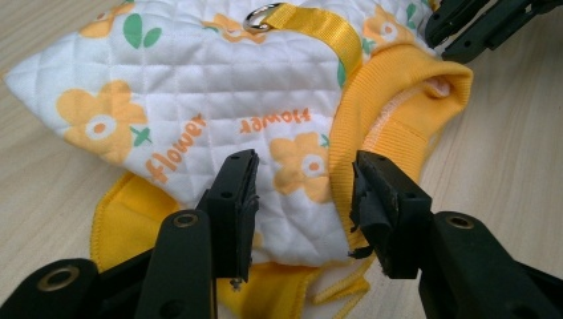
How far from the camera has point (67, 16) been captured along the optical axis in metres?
0.17

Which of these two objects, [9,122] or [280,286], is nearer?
[280,286]

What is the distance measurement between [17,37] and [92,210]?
0.388 ft

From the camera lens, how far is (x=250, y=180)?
3.30 inches

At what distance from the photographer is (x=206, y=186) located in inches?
4.05

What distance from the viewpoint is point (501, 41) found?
14.7 centimetres

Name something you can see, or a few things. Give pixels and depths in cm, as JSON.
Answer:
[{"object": "quilted flower-print garment", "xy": [199, 87], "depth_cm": 11.0}]

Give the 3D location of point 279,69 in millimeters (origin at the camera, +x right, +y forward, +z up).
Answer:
(-1, 114, 36)

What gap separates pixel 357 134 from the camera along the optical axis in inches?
4.85

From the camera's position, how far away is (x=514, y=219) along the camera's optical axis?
145 mm

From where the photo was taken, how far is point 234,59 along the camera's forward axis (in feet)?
0.36

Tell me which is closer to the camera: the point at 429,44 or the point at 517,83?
the point at 429,44

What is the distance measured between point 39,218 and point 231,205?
0.10 metres

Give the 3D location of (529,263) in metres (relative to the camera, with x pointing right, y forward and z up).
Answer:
(0.117, 0.136, -0.049)

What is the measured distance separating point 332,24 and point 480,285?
0.362ft

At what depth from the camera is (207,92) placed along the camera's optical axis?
111mm

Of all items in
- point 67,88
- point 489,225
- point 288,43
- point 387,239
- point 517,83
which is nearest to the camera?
point 387,239

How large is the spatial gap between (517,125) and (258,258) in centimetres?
17.8
